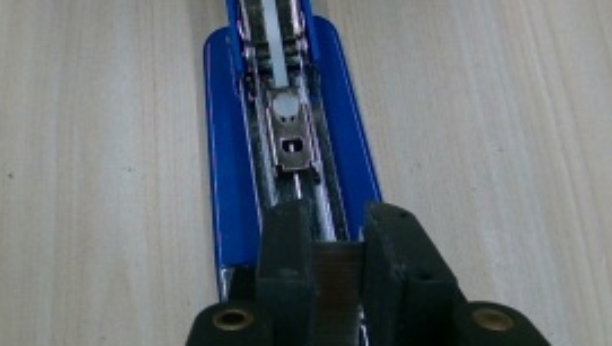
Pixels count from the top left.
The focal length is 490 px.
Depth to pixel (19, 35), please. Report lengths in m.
0.18 m.
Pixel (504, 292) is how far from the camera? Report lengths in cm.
16 cm.
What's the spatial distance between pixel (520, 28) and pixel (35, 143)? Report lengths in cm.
18 cm.
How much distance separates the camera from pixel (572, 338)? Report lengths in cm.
16 cm.
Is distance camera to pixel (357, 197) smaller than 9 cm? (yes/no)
No.
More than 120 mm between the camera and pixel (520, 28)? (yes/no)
Yes.
